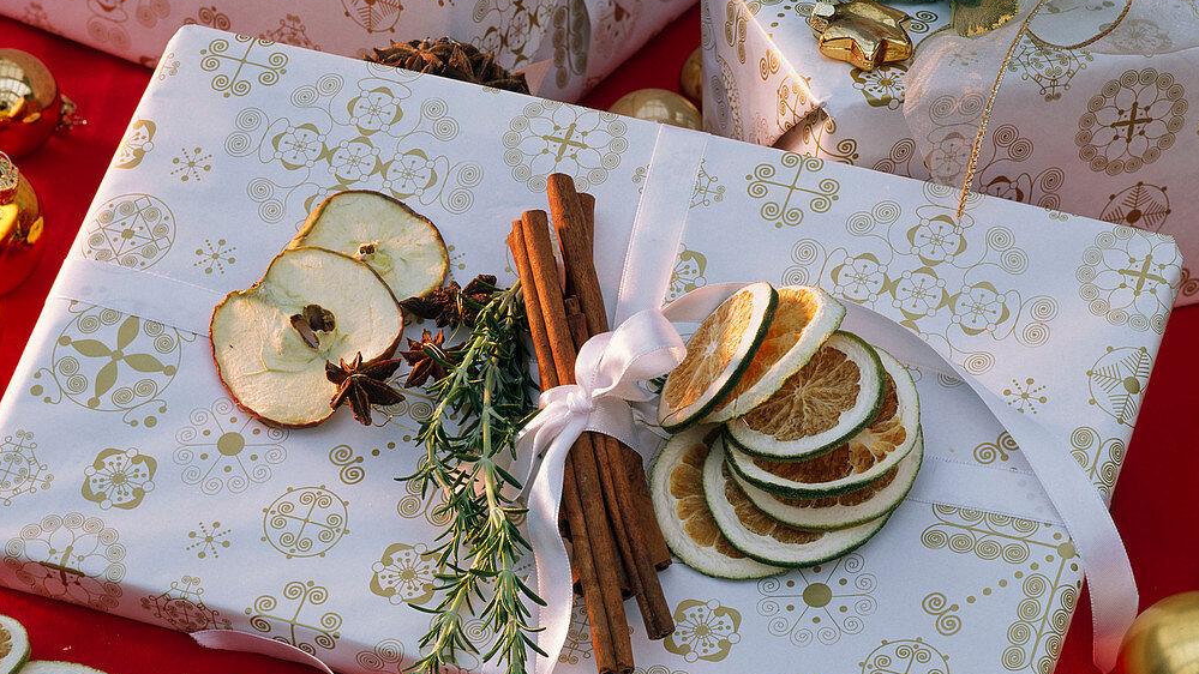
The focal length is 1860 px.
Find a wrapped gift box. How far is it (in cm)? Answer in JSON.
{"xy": [351, 535], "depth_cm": 62.7}
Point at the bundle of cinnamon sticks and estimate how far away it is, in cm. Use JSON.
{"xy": [595, 458], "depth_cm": 61.8}
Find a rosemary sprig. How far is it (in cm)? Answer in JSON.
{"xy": [478, 518], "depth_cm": 60.2}
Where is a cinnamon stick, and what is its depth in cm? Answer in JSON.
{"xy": [571, 498], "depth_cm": 61.2}
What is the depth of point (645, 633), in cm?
60.8
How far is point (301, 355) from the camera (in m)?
0.650
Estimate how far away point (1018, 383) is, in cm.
63.9
